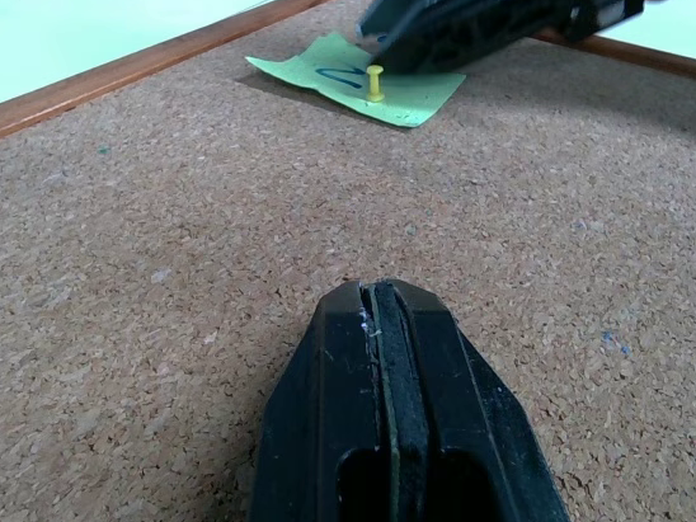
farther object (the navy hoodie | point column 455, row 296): not in frame
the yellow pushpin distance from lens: 19.2 cm
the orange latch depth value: orange latch not found
